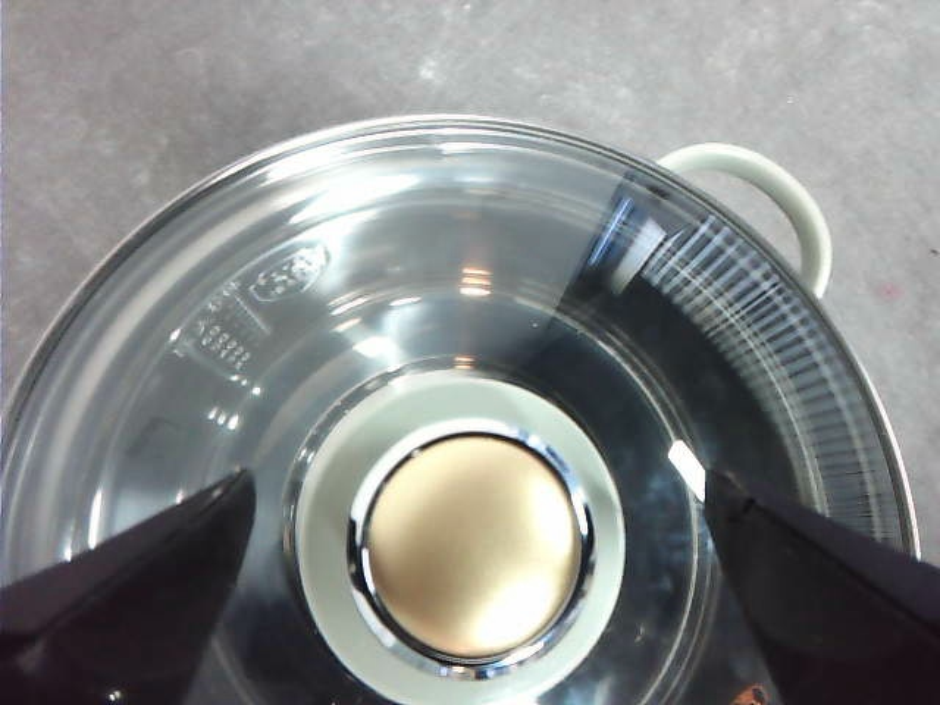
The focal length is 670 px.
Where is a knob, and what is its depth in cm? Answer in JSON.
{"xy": [470, 545], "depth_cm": 12.9}
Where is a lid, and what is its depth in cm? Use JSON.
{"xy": [442, 294], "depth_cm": 21.9}
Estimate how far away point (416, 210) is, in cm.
20.4
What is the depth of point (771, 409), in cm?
20.0
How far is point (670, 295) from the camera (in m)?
0.212
